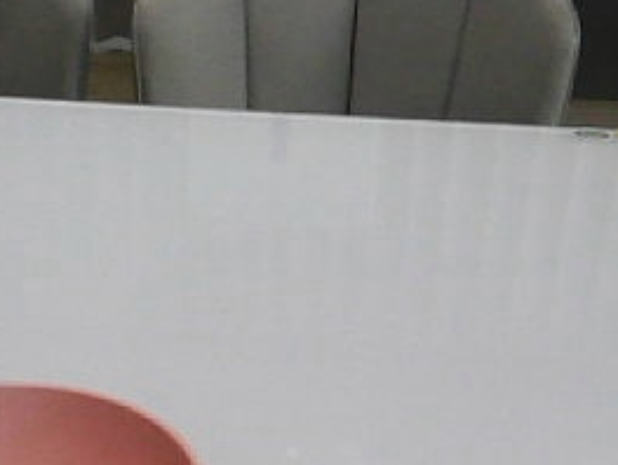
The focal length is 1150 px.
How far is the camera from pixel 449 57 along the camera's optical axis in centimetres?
132.8

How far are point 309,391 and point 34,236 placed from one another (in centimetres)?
22.9

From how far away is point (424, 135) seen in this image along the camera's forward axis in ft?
2.908

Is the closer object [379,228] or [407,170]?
[379,228]

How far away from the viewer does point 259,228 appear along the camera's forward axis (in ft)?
2.292

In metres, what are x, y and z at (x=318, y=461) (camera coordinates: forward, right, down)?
(0.471, 0.004, 0.094)

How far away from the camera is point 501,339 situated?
584mm

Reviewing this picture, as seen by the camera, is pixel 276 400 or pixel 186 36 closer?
pixel 276 400

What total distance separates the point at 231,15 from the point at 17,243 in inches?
27.74

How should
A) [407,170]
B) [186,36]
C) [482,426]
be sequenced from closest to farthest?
[482,426] < [407,170] < [186,36]

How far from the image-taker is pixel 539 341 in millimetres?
584

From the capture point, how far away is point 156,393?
0.513 m

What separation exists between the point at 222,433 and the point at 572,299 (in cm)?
23.7

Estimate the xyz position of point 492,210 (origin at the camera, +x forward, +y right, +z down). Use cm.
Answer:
(74.9, 11.6, -1.4)

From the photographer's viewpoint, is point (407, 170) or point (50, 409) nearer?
point (50, 409)

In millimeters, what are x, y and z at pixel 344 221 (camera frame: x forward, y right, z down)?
(718, 22, -6)

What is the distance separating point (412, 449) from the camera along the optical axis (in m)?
0.484

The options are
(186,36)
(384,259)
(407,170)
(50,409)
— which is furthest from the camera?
(186,36)

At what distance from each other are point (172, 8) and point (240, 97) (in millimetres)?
132

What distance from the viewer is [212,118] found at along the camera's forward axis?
0.907 meters

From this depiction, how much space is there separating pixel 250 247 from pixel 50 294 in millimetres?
126

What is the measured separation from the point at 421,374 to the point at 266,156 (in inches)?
12.58

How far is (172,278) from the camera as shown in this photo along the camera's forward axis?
627 millimetres
